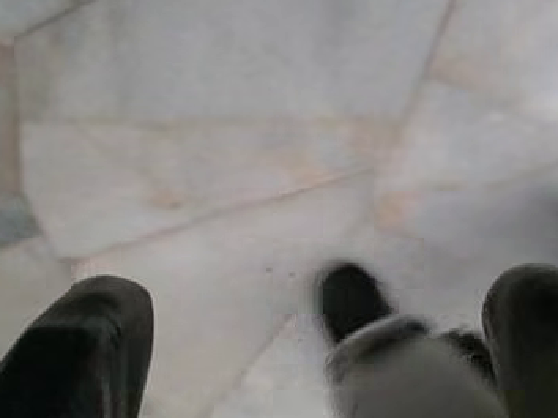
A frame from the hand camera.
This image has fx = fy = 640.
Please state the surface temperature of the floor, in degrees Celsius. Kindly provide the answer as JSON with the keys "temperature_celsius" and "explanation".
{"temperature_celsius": null, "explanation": "The temperature of the floor cannot be determined from a photograph."}
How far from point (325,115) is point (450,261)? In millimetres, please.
191 millimeters
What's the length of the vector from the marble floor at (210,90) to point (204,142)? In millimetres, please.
52 millimeters
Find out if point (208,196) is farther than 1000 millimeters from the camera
no
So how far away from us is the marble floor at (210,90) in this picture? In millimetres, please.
655 millimeters
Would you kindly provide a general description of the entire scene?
The photograph looks down at a pale stone floor made up of irregularly shaped slabs, with some faint orange-brown discolouration. Two dark, rounded gripper fingers extend into view from the bottom left and bottom right. Between them, nearer the right one, is a blurry dark, rounded shape with a greyish form in front of it.
